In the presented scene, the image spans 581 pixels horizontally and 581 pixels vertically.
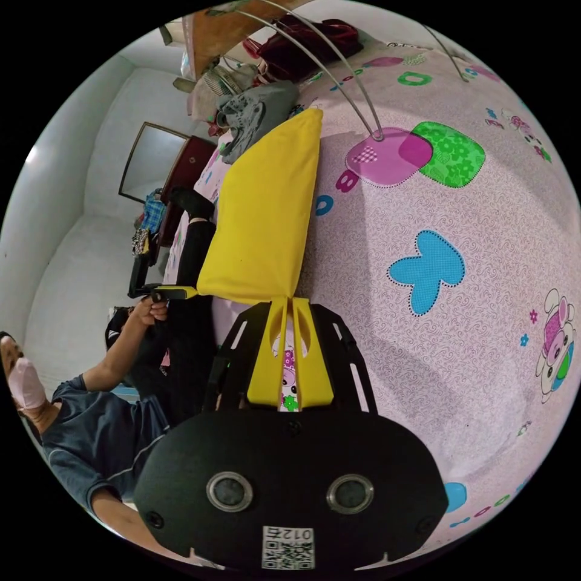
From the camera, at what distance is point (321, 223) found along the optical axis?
197 mm

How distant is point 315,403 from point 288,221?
0.152 m

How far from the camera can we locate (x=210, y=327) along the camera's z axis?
370 millimetres

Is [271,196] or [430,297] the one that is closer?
[430,297]

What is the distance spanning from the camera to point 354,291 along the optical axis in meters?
0.166

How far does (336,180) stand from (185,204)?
0.455 meters

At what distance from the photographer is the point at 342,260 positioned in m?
0.177

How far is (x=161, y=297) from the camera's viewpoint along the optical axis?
29.4 cm

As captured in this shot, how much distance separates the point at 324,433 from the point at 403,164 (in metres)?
0.234

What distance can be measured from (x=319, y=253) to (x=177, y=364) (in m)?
0.341

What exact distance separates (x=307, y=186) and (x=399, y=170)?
0.350ft

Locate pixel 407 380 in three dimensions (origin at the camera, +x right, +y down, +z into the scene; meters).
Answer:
(0.109, 0.077, 0.122)

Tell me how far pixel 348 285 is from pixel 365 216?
7.7 cm

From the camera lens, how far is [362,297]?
160mm

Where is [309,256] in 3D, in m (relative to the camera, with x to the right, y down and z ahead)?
(0.026, -0.049, 0.207)

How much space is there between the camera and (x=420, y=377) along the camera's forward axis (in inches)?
4.50

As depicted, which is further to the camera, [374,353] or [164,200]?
[164,200]

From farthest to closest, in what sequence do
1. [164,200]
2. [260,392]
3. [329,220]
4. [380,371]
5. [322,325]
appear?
[164,200]
[329,220]
[380,371]
[322,325]
[260,392]

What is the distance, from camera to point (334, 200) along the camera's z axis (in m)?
0.186

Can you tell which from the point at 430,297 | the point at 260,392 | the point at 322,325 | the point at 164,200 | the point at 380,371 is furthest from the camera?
the point at 164,200

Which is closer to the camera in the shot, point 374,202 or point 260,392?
point 260,392

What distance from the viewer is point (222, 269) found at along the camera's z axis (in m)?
0.200

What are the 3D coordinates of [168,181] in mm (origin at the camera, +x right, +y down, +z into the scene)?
(-1538, -1465, 1536)
